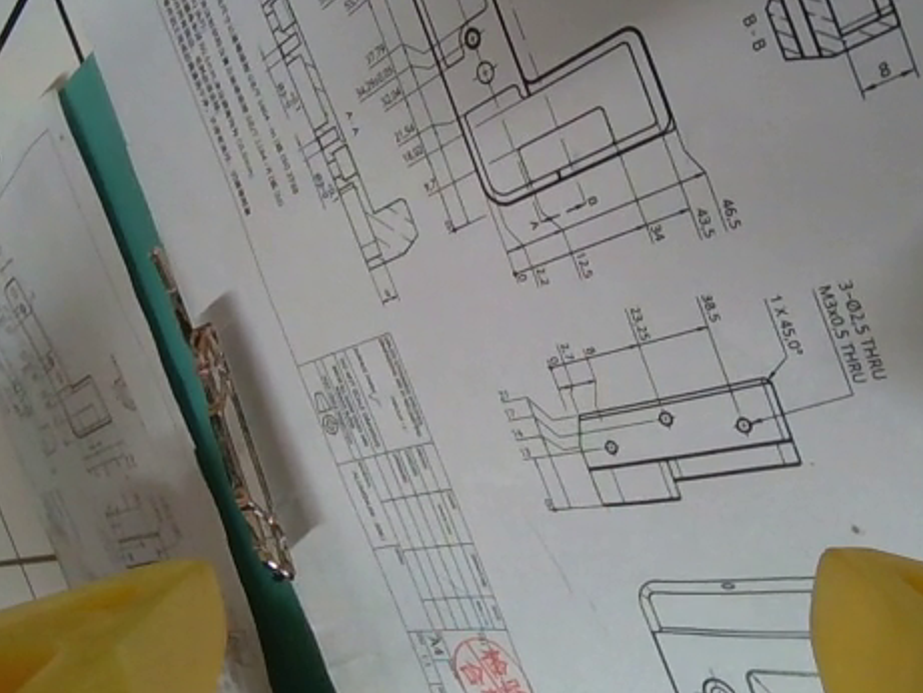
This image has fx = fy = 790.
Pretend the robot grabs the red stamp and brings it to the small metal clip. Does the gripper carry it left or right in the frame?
Left.
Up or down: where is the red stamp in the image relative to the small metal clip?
Down.
